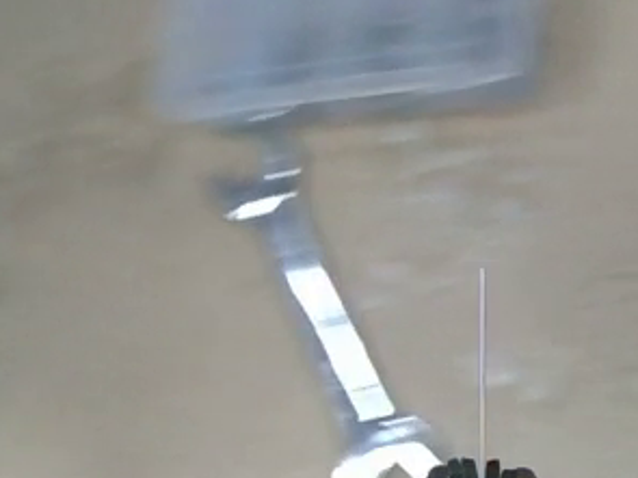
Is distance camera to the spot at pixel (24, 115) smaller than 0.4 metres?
nope

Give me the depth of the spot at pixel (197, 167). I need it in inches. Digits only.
21.1

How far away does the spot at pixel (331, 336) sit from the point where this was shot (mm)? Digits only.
453

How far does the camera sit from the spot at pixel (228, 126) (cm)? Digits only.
53.3

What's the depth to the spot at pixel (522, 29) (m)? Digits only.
0.432

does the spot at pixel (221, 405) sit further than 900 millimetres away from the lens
nope

